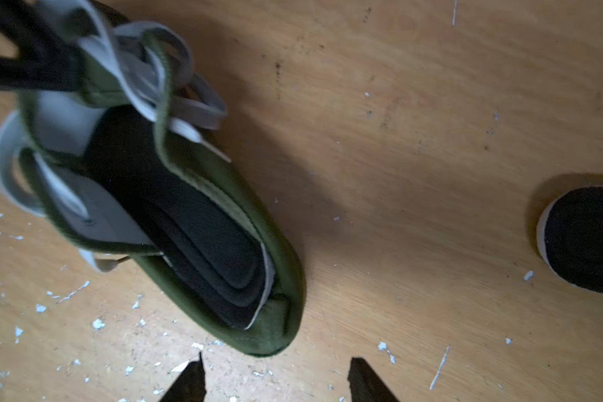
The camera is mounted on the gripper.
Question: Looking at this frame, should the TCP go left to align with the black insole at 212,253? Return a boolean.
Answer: True

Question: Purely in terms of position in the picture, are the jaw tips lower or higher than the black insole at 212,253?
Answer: Lower

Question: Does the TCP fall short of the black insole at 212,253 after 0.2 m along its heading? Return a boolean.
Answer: False

